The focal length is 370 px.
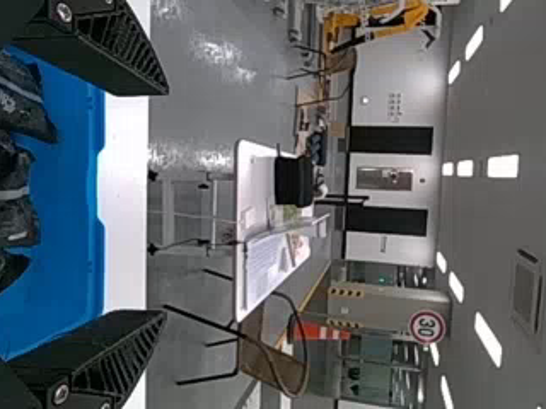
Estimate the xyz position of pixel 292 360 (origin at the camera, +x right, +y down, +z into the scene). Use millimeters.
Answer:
(128, 983, 2316)

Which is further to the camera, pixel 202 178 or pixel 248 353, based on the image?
pixel 248 353

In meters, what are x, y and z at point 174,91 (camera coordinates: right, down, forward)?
(-0.552, -0.648, 2.148)

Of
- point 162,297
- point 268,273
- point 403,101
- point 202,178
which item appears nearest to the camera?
point 202,178

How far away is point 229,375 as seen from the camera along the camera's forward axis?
2.102 metres

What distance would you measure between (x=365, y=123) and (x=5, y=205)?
893.7 cm

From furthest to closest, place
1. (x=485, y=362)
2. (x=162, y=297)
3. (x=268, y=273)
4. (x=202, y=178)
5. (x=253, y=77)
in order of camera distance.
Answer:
(x=485, y=362)
(x=253, y=77)
(x=162, y=297)
(x=268, y=273)
(x=202, y=178)

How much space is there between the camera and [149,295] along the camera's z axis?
6.487 ft

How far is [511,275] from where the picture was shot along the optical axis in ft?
13.914

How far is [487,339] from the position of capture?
4.949 m

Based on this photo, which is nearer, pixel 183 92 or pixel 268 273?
pixel 268 273

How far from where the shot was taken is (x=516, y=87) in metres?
4.409

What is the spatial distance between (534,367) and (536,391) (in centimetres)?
22.0

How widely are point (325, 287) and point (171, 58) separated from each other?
6878mm

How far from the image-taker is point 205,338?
262.5 centimetres

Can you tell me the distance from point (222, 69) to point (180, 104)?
65.9cm

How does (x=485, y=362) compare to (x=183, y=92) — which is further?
(x=485, y=362)

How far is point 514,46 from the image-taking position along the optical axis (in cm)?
453.3

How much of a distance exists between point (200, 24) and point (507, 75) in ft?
14.519

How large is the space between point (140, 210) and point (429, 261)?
31.752ft

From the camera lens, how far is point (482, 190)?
18.721ft

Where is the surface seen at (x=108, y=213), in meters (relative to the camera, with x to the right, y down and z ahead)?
(-0.235, 0.013, 0.551)

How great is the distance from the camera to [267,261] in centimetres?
145.0
